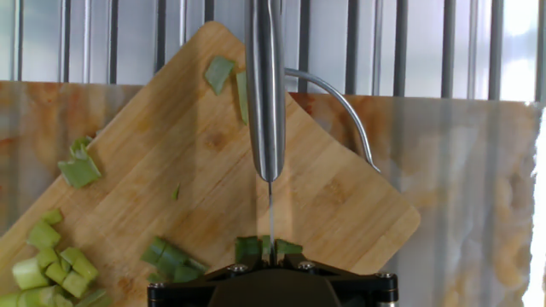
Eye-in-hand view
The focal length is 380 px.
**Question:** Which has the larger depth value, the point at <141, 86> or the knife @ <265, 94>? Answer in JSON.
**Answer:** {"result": "point at <141, 86>"}

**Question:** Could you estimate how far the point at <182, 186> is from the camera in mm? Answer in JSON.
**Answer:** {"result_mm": 310}

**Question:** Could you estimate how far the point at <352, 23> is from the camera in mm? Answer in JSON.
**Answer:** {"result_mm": 325}

